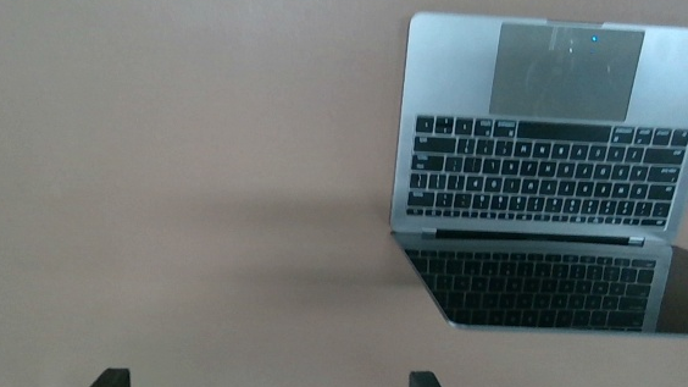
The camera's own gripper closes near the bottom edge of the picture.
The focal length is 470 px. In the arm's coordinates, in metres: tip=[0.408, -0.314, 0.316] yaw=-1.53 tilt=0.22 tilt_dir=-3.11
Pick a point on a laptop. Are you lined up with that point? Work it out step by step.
Laptop: pixel (539, 187)
Spot straight below the gripper: (290, 168)
Error right in the picture ≈ 0.248 m
Error up in the picture ≈ -0.023 m
Picture right, in the arm's axes = (cos(yaw), sin(yaw)) = (cos(-1.53), sin(-1.53)) = (0.041, -0.999)
Picture up, in the arm's axes = (-sin(yaw), cos(yaw)) = (0.999, 0.041)
Move = error right · picture right + error up · picture up = 0.248 · (0.041, -0.999) + (-0.023) · (0.999, 0.041) = (-0.013, -0.249) m
New position = tip + move = (0.408, -0.314) + (-0.013, -0.249) = (0.395, -0.563) m
Distance to move = √((-0.013)² + (-0.249)²) = 0.249 m
Lined up (within 0.02 m)? 0.249 ≥ 0.02, so no
